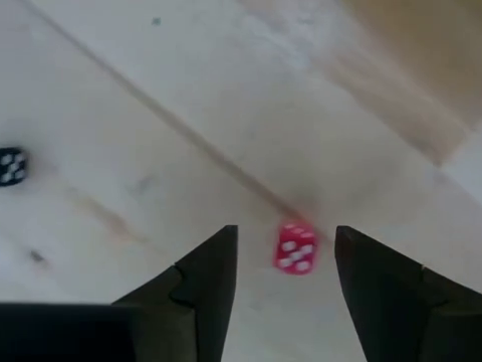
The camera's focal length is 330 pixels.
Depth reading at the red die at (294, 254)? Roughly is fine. Approximately 5 inches.
